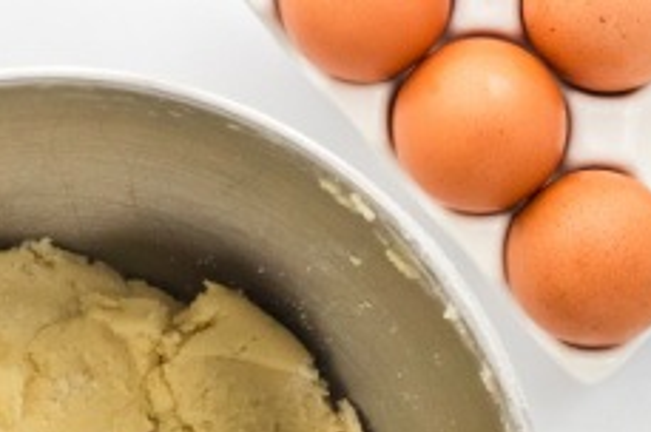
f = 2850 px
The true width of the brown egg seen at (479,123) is 4.2 cm.
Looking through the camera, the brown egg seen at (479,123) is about 68.6 cm away.
